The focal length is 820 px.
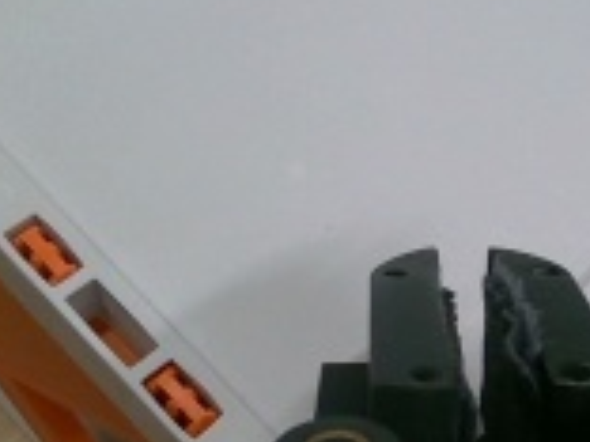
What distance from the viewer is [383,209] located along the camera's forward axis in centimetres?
10.7

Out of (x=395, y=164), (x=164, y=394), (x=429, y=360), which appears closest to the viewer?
(x=429, y=360)

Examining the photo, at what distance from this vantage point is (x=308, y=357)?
0.306 feet

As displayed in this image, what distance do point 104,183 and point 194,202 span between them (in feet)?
0.040

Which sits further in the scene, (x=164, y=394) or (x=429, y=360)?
(x=164, y=394)

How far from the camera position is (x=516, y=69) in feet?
0.447

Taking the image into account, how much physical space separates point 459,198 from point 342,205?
0.66 inches

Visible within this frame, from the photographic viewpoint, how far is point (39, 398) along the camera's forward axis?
0.197m

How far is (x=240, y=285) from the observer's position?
0.110m

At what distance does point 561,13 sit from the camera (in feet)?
0.472

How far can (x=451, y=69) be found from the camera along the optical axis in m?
0.134

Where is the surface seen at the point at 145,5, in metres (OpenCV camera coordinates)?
(-0.022, -0.032, 0.129)

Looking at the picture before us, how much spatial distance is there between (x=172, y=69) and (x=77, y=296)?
0.038 m

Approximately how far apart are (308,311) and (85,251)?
0.031m

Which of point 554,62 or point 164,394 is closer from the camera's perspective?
point 164,394

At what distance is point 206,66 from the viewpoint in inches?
4.97

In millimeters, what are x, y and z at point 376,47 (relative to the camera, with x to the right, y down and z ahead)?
(13, -27, 133)

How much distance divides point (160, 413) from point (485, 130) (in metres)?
0.067

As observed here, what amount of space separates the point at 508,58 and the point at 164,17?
0.181 feet

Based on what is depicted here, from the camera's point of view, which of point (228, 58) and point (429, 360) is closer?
point (429, 360)

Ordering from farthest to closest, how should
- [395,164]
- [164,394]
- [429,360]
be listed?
[395,164] → [164,394] → [429,360]

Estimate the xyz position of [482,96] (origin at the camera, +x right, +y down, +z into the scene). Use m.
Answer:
(0.030, -0.020, 0.133)

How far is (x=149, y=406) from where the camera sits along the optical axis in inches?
3.92
